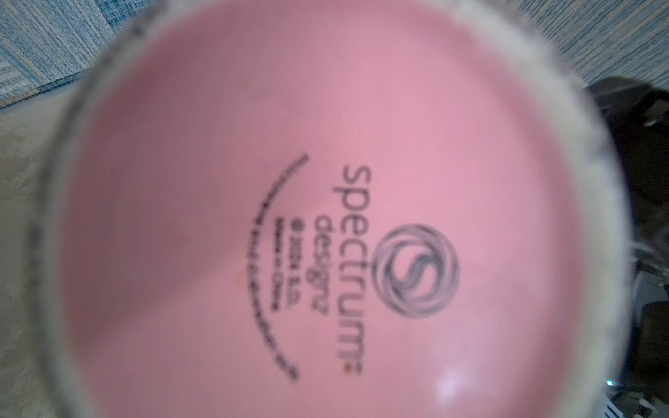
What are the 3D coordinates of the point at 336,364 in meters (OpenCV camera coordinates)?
(0.004, 0.038, 0.058)

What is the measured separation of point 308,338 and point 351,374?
0.53 inches

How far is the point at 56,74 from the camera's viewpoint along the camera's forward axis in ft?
1.180

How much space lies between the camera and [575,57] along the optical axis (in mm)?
471

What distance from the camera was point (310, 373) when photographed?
58mm

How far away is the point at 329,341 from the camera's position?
0.059m

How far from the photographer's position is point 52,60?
346 mm

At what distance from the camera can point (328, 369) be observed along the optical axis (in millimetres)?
58

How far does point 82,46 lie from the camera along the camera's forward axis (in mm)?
358

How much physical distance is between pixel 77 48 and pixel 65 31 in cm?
2.4

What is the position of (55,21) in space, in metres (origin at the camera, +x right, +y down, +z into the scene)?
(-0.369, -0.234, 0.323)

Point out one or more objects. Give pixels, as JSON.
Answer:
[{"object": "pink mug", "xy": [325, 162]}]

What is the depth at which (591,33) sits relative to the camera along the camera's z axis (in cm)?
44.8
